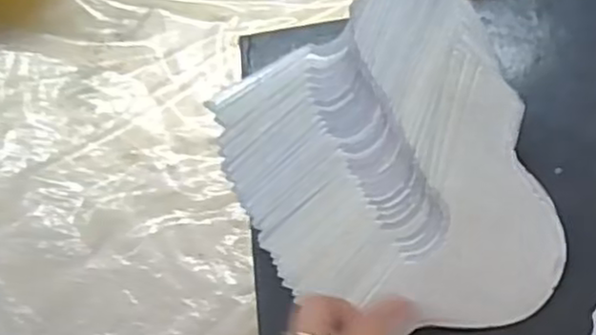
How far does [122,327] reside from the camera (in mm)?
472

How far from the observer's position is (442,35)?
0.355m

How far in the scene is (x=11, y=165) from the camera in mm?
514

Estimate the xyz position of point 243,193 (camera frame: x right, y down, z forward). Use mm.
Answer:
(-31, 16, 424)

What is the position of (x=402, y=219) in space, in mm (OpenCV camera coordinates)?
(58, 29, 377)

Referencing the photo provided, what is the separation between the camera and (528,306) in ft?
1.222

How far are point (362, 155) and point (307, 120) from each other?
0.039m

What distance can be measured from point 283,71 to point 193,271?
144mm

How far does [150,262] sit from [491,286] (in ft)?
0.750

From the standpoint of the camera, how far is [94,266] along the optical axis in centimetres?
48.2

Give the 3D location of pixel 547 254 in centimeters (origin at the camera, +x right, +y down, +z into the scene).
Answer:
(13.8, 4.7, 36.6)

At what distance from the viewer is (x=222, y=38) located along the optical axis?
48.4 cm

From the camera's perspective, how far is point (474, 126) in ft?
1.142

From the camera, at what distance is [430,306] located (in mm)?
376

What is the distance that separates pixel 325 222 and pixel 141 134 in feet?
0.529

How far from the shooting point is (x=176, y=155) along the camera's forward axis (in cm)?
48.4
